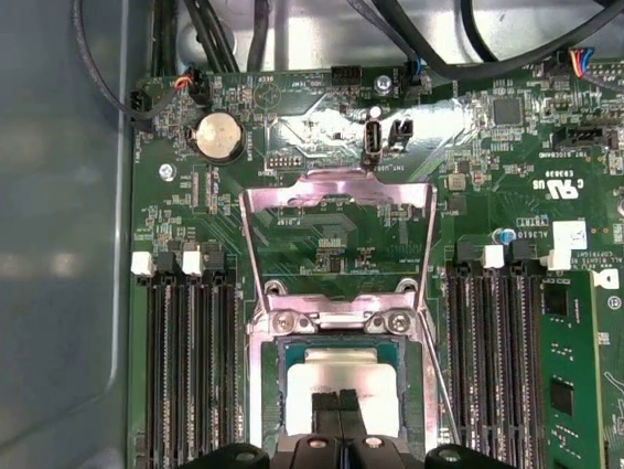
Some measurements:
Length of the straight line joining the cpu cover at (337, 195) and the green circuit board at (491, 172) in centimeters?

Best guess: 6.5 cm.

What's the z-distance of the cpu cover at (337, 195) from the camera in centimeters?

The cpu cover at (337, 195) sits about 18.3 cm away.

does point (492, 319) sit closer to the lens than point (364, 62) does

Yes.

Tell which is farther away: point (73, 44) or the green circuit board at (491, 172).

Looks like the green circuit board at (491, 172).

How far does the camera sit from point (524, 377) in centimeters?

The depth is 17.1 cm.

